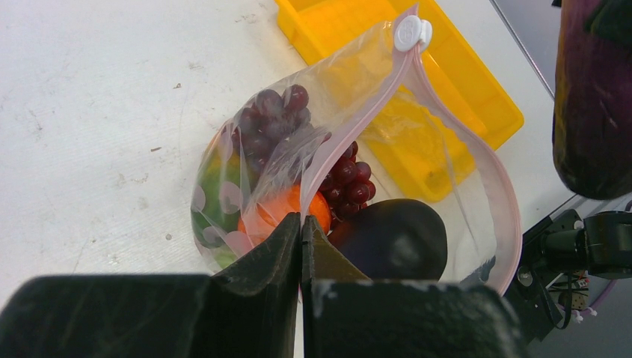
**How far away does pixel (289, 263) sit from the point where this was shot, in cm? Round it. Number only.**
10

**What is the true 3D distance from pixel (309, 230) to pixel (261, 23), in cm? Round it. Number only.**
46

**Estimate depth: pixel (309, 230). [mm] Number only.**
121

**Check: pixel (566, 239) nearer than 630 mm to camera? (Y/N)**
Y.

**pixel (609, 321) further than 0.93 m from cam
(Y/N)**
N.

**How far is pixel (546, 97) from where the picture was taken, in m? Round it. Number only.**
0.65

